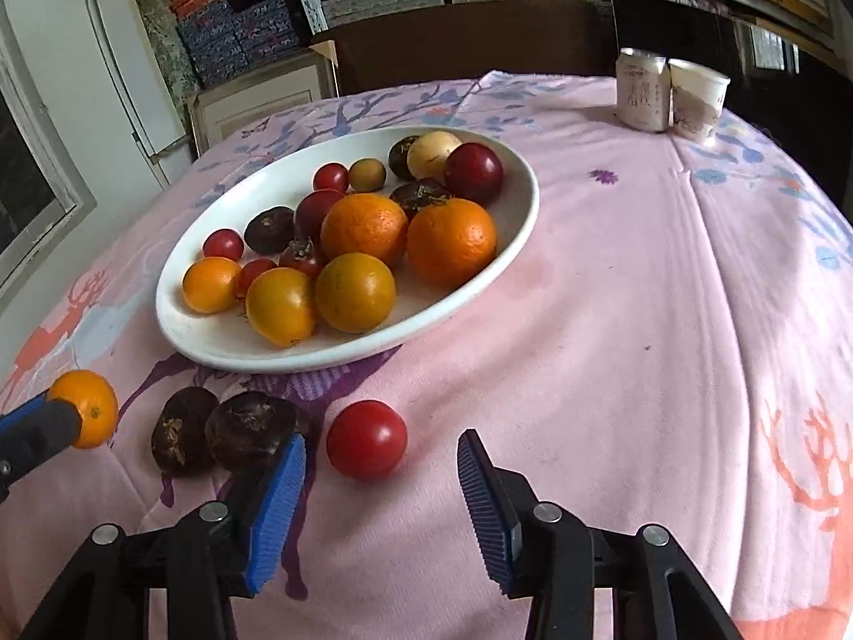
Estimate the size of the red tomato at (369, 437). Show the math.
Actual size ≈ 3.0 cm
Endpoints: (337, 470), (395, 412)
Size in pixels = √((395 − 337)² + (470 − 412)²) = 82 px
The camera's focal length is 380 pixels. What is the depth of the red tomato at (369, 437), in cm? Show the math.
Distance from the camera = focal length × actual size / size in pixels = 380 × 3.0 / 82 = 13.9 cm
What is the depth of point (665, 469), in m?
0.111
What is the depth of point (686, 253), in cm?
17.6
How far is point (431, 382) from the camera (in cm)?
16.9
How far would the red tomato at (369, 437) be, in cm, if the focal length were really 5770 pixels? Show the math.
Distance from the camera = focal length × actual size / size in pixels = 5770 × 3.0 / 82 = 211.1 cm
